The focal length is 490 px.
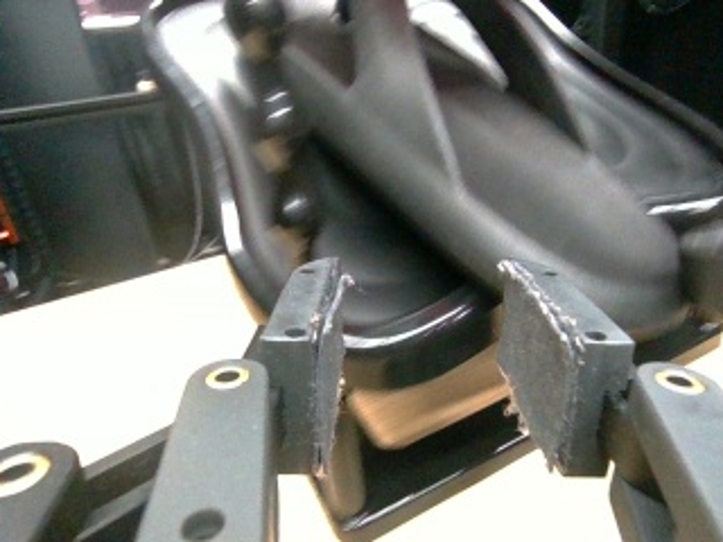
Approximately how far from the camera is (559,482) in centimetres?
22.8

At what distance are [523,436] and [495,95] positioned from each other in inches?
6.51

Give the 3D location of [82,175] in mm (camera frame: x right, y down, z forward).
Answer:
(-883, -304, 1571)

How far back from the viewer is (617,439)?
0.226ft

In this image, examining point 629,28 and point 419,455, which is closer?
point 419,455

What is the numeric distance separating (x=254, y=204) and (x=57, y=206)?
1.756 metres

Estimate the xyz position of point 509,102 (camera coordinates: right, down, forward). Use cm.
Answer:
(6.8, -7.7, 22.2)

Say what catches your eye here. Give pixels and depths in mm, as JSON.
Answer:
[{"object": "slipper", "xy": [484, 170], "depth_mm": 195}]

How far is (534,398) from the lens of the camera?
0.287ft

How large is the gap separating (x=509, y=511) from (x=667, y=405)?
0.603 ft

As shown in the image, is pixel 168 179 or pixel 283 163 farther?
pixel 168 179

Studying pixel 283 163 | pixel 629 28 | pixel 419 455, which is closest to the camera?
pixel 283 163

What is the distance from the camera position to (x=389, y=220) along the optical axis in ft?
0.675

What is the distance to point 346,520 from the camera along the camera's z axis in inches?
8.31

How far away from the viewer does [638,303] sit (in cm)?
15.1

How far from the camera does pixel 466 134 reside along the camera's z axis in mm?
206

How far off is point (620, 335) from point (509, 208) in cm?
11.6

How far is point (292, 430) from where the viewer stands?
0.252ft
